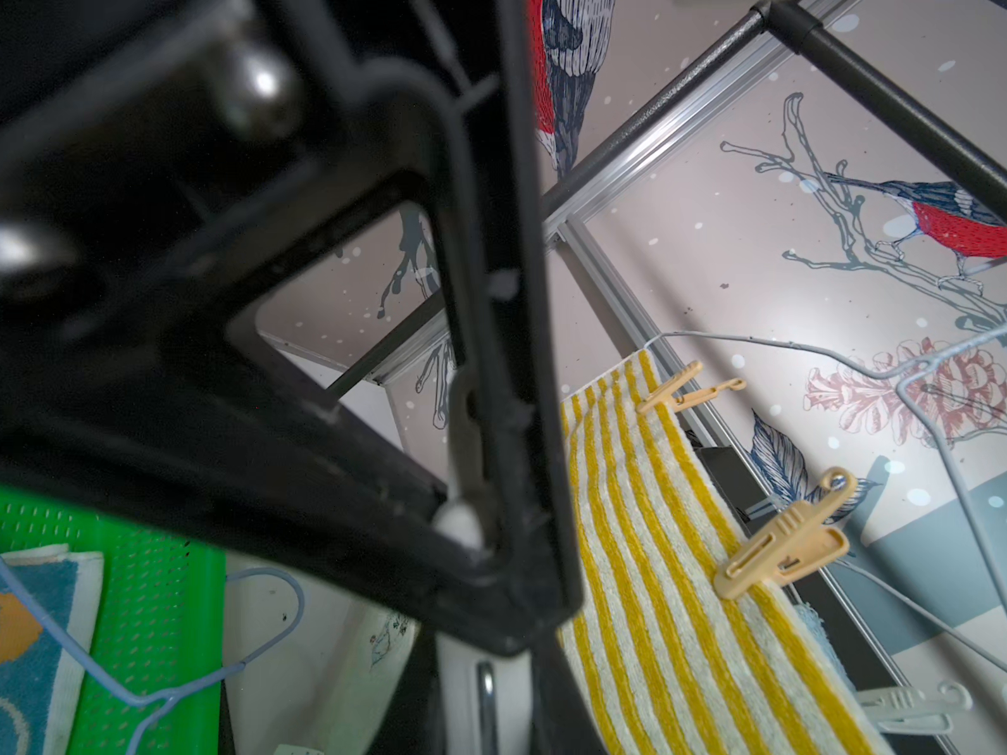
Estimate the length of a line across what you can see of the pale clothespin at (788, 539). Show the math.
Real span ~ 3.0 cm
Edge pixels: (771, 519), (815, 570)
Span in the image = sqrt((815 - 771)**2 + (570 - 519)**2) = 67 px
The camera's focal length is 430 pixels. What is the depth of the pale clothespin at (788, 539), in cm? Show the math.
Distance from the camera = focal length * real span / span in the image = 430 * 3.0 / 67 = 19.3 cm
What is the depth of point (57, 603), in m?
0.261
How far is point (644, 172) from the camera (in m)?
0.664
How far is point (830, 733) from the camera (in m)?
0.152
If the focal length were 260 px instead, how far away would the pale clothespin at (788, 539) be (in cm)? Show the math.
Distance from the camera = focal length * real span / span in the image = 260 * 3.0 / 67 = 11.6 cm
